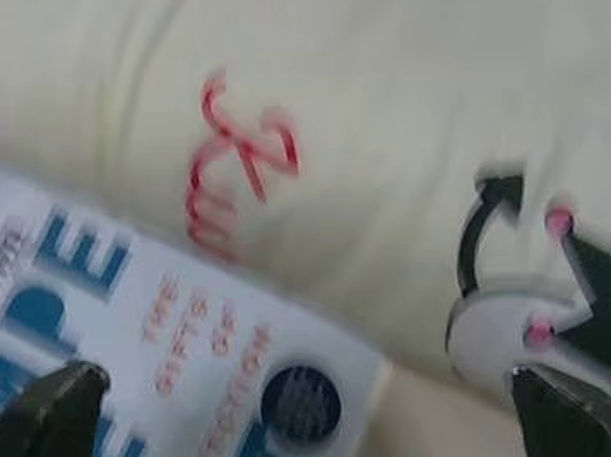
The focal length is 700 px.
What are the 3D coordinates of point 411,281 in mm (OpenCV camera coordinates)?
(40, 21, 273)

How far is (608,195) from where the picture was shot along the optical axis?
26.2 centimetres

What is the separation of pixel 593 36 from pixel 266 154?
144 mm

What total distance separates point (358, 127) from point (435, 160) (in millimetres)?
31

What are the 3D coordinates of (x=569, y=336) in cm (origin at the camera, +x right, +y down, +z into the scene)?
(9.3, 3.8, 25.4)

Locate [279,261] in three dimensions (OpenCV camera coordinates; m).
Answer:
(-0.011, 0.013, 0.281)

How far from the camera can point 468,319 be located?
27.0 cm

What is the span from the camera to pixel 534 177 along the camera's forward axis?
270 millimetres

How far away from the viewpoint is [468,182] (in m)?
0.27

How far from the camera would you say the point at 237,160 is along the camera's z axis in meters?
0.27

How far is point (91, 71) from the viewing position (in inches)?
10.49

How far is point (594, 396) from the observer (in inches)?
3.74

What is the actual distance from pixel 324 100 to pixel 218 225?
0.207 ft

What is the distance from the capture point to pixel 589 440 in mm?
89

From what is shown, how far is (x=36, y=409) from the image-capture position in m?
0.08

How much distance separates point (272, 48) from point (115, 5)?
0.06 m

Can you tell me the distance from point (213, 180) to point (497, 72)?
119 millimetres

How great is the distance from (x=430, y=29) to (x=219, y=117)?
94 millimetres
